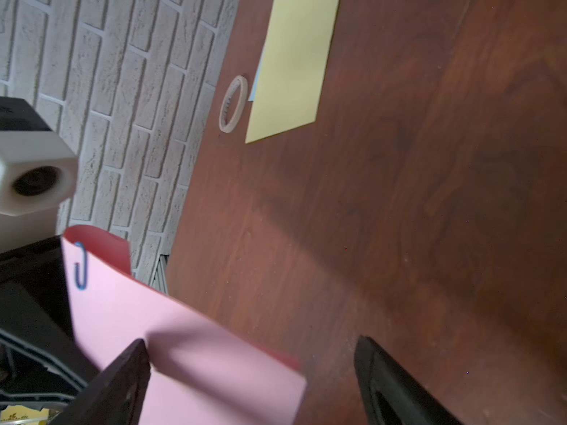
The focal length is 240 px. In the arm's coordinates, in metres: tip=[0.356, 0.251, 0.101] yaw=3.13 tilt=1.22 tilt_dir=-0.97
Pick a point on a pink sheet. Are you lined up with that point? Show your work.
Pink sheet: pixel (223, 388)
Spot straight below the gripper: (255, 352)
Offset right in the image ≈ 0.002 m
Offset up in the image ≈ -0.009 m
Image right, in the arm's axes = (cos(yaw), sin(yaw)) = (cos(3.13), sin(3.13)) = (-1.000, 0.012)
Image up, in the arm's axes = (-sin(yaw), cos(yaw)) = (-0.012, -1.000)
Move = offset right · image right + offset up · image up = 0.002 · (-1.000, 0.012) + (-0.009) · (-0.012, -1.000) = (-0.002, 0.009) m
Target = tip + move = (0.356, 0.251) + (-0.002, 0.009) = (0.354, 0.260) m
Distance to move = √((-0.002)² + 0.009²) = 0.009 m
Lined up (within 0.02 m)? 0.009 < 0.02, so yes
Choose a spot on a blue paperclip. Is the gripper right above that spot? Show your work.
Blue paperclip: pixel (78, 243)
Spot straight below the gripper: (255, 352)
Offset right in the image ≈ -0.029 m
Offset up in the image ≈ 0.037 m
Image right, in the arm's axes = (cos(yaw), sin(yaw)) = (cos(3.13), sin(3.13)) = (-1.000, 0.012)
Image up, in the arm's axes = (-sin(yaw), cos(yaw)) = (-0.012, -1.000)
Move = offset right · image right + offset up · image up = -0.029 · (-1.000, 0.012) + 0.037 · (-0.012, -1.000) = (0.029, -0.037) m
Target = tip + move = (0.356, 0.251) + (0.029, -0.037) = (0.385, 0.214) m
Distance to move = √(0.029² + (-0.037)²) = 0.047 m
Lined up (within 0.02 m)? 0.047 ≥ 0.02, so no
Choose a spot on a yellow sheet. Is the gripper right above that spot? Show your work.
Yellow sheet: pixel (300, 26)
Spot straight below the gripper: (255, 352)
Offset right in the image ≈ -0.033 m, after correcting for the viewing angle (in raw pixels, the point is right of the landing spot)
Offset up in the image ≈ 0.307 m
Image right, in the arm's axes = (cos(yaw), sin(yaw)) = (cos(3.13), sin(3.13)) = (-1.000, 0.012)
Image up, in the arm's axes = (-sin(yaw), cos(yaw)) = (-0.012, -1.000)
Move = offset right · image right + offset up · image up = -0.033 · (-1.000, 0.012) + 0.307 · (-0.012, -1.000) = (0.029, -0.307) m
Target = tip + move = (0.356, 0.251) + (0.029, -0.307) = (0.385, -0.056) m
Distance to move = √(0.029² + (-0.307)²) = 0.308 m
Lined up (within 0.02 m)? 0.308 ≥ 0.02, so no
